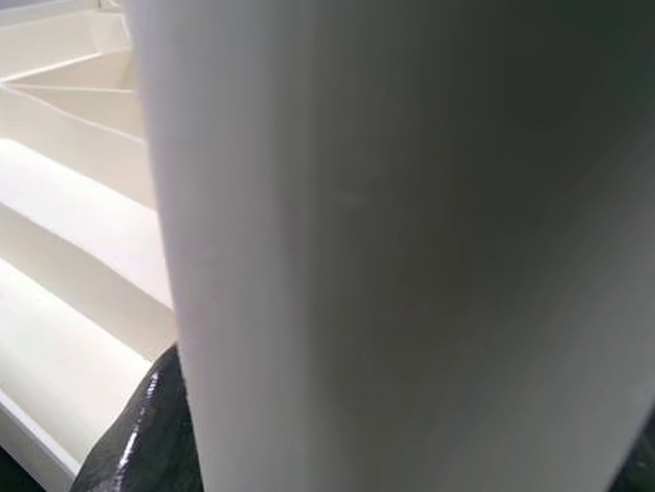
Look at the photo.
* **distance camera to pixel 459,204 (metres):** 0.05
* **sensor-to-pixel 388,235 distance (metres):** 0.05
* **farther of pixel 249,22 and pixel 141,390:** pixel 141,390
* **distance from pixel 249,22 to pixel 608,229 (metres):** 0.03
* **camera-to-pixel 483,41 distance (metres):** 0.04
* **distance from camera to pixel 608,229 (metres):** 0.05
